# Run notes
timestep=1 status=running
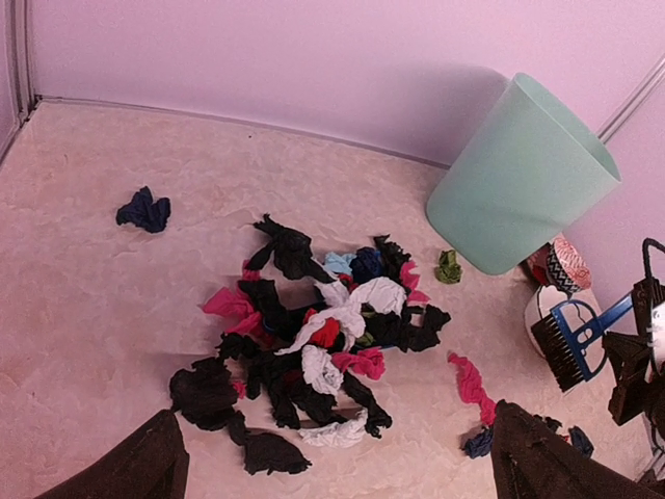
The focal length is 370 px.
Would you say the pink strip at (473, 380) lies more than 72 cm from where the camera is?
no

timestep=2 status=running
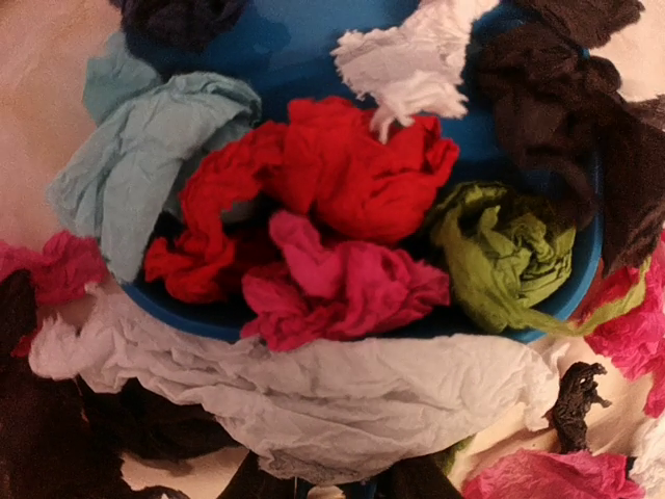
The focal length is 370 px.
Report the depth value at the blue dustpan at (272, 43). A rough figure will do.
8 cm

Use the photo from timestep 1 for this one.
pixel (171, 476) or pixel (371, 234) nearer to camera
pixel (171, 476)

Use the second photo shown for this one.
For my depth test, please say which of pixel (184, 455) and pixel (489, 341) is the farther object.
pixel (184, 455)

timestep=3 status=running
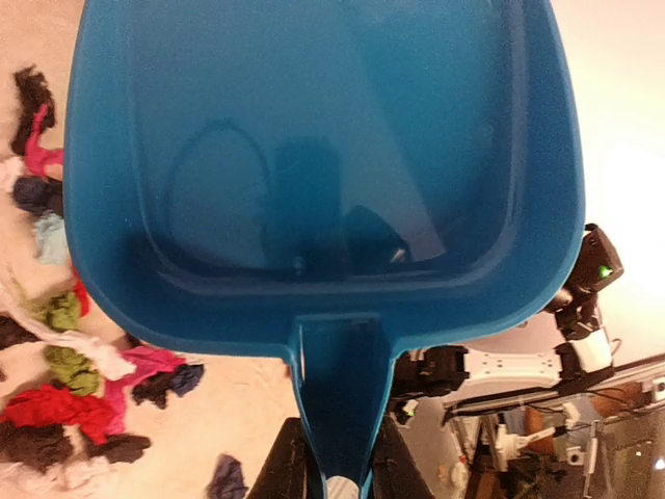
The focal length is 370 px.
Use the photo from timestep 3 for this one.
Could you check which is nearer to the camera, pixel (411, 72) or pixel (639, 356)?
pixel (411, 72)

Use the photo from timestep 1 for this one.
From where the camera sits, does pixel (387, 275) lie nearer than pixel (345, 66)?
yes

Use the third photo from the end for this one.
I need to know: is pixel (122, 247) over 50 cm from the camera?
no

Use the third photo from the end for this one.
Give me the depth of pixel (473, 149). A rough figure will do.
48 cm

